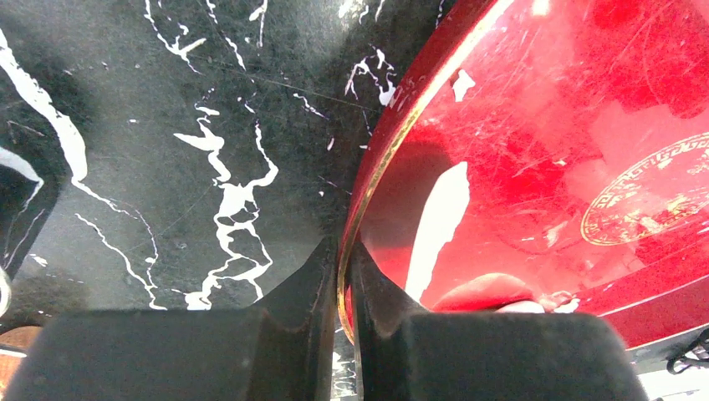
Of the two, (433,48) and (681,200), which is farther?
(681,200)

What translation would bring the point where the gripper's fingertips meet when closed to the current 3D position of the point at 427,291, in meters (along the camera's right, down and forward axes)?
(0.042, 0.026, 0.031)

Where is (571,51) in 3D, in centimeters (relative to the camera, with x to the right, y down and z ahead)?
(6.2, -4.3, 9.9)

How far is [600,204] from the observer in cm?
15.5

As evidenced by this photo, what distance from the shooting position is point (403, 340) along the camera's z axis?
33 mm

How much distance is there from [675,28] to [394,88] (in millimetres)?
79

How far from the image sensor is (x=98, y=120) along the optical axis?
9.8 centimetres

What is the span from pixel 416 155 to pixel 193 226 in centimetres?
8.5

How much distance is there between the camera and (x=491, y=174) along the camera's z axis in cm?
13.0

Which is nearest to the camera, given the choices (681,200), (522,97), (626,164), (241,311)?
(241,311)

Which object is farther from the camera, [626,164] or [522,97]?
[626,164]

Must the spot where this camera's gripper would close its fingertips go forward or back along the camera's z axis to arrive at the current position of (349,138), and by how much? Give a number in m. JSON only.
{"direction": "back", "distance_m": 0.033}

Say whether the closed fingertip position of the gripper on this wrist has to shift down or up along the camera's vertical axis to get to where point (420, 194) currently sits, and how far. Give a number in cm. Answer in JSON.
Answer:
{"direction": "up", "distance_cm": 2.1}

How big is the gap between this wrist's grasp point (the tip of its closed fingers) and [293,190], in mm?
35

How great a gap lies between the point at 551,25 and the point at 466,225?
7.9cm

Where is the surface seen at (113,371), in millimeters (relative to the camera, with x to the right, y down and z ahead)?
(-20, 14, 31)

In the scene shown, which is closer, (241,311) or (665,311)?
(241,311)

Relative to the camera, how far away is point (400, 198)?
0.420 ft

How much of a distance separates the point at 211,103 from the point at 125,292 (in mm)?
104

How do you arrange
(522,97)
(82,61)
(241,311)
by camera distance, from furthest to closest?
(522,97), (82,61), (241,311)

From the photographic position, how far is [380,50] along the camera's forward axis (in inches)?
3.83

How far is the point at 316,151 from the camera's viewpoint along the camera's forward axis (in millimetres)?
118

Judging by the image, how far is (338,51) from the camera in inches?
3.76

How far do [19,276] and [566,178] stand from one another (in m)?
0.215

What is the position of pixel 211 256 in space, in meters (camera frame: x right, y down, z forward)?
(-0.056, 0.022, 0.148)

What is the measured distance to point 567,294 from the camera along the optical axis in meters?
0.217

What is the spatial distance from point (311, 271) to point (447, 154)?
0.058m
